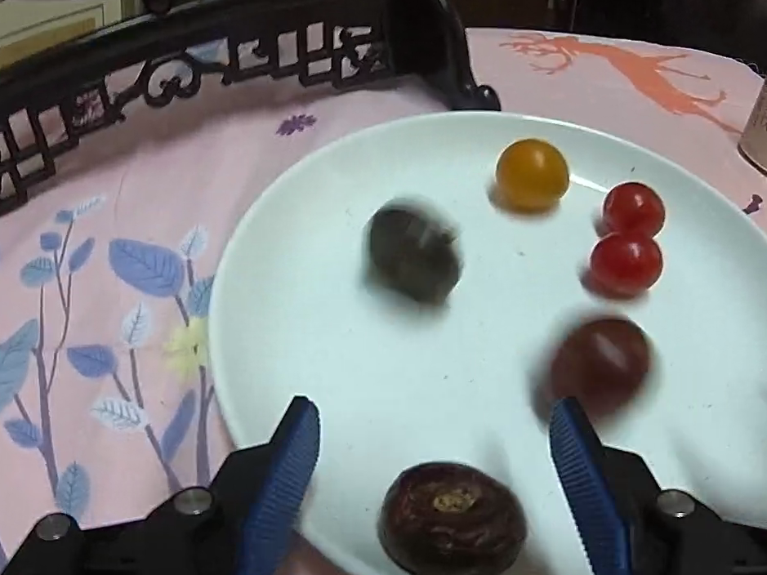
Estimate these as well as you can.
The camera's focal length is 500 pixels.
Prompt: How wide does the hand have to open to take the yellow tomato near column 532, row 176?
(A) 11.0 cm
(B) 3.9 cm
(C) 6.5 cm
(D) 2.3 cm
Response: B

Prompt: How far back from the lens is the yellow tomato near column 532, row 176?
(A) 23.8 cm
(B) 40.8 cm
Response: A

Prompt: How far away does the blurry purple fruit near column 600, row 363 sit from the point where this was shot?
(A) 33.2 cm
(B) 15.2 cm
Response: B

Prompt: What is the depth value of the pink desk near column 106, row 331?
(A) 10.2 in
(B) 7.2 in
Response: B

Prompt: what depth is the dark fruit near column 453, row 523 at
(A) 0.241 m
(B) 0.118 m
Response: B

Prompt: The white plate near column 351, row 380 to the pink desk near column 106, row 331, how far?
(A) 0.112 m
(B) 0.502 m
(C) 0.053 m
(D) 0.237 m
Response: A

